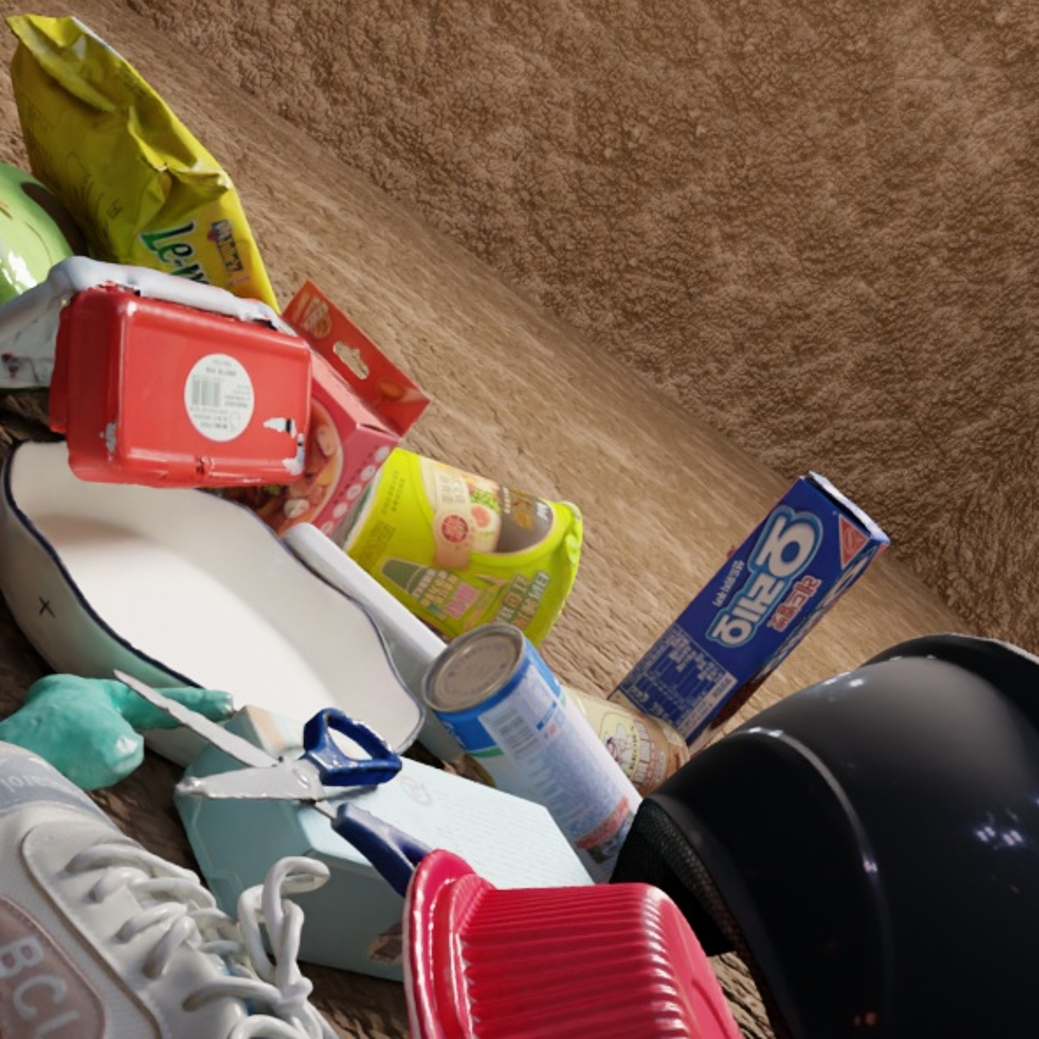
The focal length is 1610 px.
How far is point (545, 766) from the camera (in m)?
0.713
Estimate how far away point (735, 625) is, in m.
0.888
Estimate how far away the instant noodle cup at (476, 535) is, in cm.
90.8
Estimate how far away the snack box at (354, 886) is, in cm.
60.6
